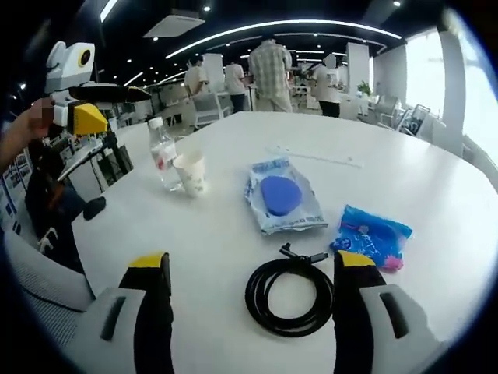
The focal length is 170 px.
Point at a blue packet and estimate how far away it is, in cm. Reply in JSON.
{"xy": [306, 216], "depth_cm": 25.5}
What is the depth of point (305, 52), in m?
4.080
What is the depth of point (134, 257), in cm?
21.7
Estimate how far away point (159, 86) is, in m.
4.552
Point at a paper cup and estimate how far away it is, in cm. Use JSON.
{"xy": [189, 164], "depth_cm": 32.1}
